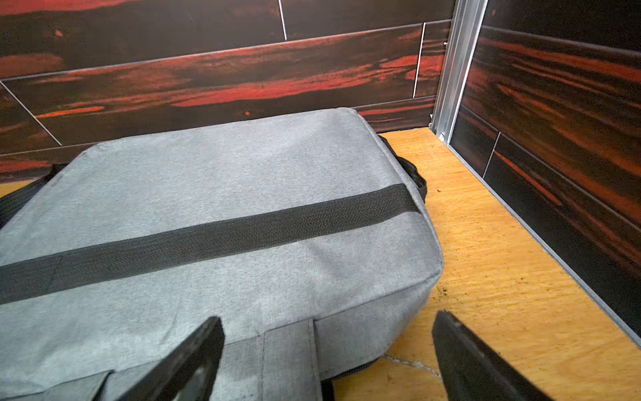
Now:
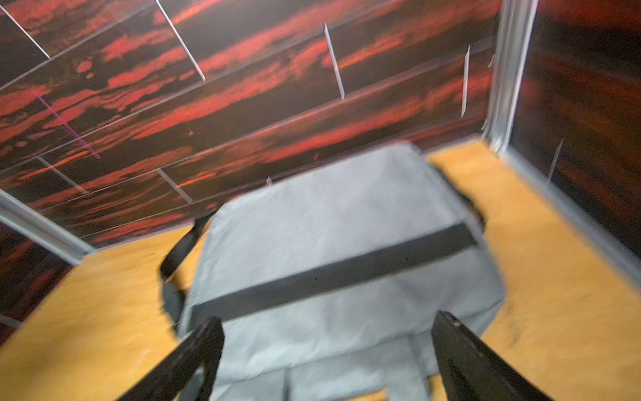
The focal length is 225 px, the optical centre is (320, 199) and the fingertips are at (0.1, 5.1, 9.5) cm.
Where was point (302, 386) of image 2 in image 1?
out of view
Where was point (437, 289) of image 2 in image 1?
[361, 258]
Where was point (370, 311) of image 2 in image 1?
[266, 284]
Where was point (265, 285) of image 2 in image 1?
[117, 245]
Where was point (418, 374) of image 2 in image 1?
[315, 375]
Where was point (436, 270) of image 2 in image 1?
[362, 235]
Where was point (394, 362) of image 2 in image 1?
[284, 358]
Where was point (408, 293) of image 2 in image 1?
[323, 262]
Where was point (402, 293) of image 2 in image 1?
[315, 261]
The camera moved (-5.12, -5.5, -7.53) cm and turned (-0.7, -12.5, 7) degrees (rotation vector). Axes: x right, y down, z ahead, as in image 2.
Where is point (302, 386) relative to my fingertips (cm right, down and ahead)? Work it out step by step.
In image 1: out of view, so can't triangulate
Depth by eye: about 22.9 cm
Right of the camera: about -1.8 cm
Down from the camera: about 17.7 cm
Offset = (right, down, depth) - fingertips = (-1.8, 17.7, 22.9) - (0.1, 5.1, 9.5) = (-1.9, 12.6, 13.4) cm
Between the fingers? no
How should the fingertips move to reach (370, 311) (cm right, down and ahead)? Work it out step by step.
In image 1: (266, 284)
Lens distortion: small
Corrected for the turn = (266, 284) rotated by (0.7, 12.5, -7) degrees = (326, 282)
Parallax in x = 326 - 370 = -44 px
Pixels from centre = 326 - 320 = 6 px
Depth = (focal length * move right - pixels from centre * move ahead) / parallax = (225 * (-5.12) - 6 * (-7.53)) / (-44) = (-1152 - (-45.18)) / (-44) = -1106.82 / (-44) = 25.2 cm
Right of the camera: about 5.6 cm
Down from the camera: about 11.7 cm
Offset = (right, down, depth) - fingertips = (5.6, 11.7, 25.2) - (0.1, 5.1, 9.5) = (5.5, 6.6, 15.7) cm
Between the fingers? no
